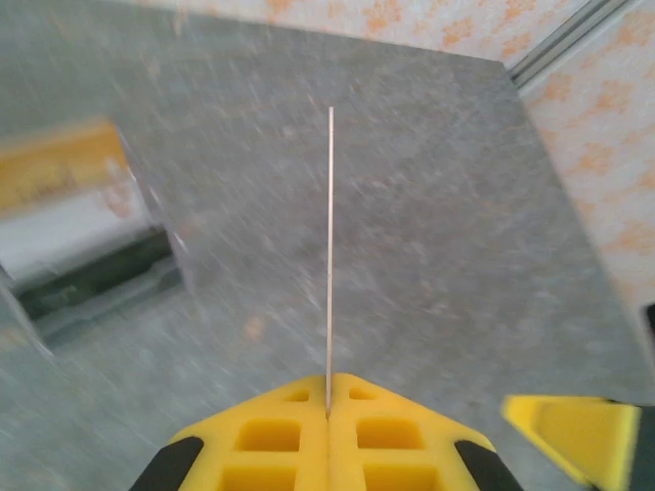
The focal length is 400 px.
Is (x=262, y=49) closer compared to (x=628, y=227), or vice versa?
(x=262, y=49)

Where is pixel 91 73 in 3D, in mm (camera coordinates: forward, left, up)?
(348, 202, 152)

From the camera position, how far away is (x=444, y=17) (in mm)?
554

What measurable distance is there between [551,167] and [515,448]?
0.442 meters

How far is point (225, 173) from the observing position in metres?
0.372

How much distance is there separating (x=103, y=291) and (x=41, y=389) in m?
0.075

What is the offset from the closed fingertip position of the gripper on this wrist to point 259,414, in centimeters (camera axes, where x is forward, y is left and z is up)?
(-2.2, 1.2, 0.5)

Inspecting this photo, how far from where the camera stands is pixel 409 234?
447 millimetres

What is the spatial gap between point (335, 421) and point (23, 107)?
36.6 cm

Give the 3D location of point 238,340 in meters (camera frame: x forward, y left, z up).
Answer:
(0.322, 0.067, -0.075)

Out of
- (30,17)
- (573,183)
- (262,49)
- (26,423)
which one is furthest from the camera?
(573,183)

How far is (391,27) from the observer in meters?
0.539

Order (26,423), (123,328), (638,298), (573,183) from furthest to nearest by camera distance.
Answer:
(573,183) > (638,298) > (123,328) > (26,423)

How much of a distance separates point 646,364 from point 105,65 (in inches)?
29.78

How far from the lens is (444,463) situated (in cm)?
5.7

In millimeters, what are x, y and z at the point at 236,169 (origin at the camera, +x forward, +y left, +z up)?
(379, 81, 73)

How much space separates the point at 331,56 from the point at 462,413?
433 mm

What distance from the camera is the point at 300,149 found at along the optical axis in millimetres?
421

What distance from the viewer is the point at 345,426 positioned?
0.222ft

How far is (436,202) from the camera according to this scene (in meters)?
0.488

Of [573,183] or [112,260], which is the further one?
[573,183]

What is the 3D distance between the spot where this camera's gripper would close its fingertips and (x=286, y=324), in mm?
255

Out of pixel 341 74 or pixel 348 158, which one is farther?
pixel 341 74

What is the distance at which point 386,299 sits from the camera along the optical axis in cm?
40.2

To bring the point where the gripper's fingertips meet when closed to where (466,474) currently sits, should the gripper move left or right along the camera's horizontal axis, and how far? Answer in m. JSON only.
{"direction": "right", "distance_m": 0.018}

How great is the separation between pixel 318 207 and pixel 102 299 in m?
0.216

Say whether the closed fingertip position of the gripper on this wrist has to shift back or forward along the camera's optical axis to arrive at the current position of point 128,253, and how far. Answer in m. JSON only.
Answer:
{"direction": "forward", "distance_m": 0.170}
